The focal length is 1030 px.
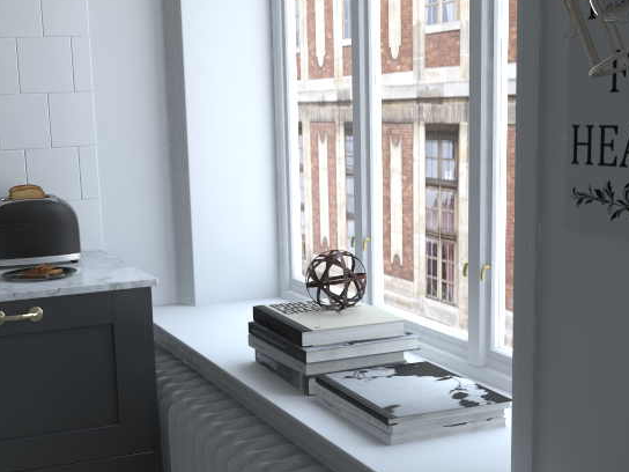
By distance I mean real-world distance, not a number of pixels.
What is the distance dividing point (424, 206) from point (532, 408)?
1.03 metres

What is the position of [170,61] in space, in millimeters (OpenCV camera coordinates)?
(-456, -549, 3259)

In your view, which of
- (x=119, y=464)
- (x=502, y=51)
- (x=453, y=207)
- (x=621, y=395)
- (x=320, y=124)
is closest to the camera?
(x=621, y=395)

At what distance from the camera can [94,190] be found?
3215mm

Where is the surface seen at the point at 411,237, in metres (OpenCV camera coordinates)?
(0.25, 0.01, 2.69)

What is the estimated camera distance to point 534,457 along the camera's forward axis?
65.4 inches

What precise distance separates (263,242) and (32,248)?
31.3 inches

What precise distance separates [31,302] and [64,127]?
0.79m

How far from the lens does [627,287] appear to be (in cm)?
145

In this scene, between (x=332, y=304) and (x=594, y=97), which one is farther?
(x=332, y=304)

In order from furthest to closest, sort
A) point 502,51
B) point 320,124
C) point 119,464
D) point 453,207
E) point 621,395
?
point 320,124
point 119,464
point 453,207
point 502,51
point 621,395

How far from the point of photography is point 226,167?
3.30 metres

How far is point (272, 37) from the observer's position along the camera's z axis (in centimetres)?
332

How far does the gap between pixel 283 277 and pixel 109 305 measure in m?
0.87

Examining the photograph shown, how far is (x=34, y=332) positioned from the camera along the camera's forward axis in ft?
8.46

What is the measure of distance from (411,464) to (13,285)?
50.9 inches

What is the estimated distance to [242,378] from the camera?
7.93ft

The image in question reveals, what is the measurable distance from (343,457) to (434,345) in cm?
68

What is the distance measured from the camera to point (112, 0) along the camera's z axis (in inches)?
125

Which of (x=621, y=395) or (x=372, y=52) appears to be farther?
(x=372, y=52)

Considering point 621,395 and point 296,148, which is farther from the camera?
point 296,148

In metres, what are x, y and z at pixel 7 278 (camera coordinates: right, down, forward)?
(-0.82, 0.11, 2.69)

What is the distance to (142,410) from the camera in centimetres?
271
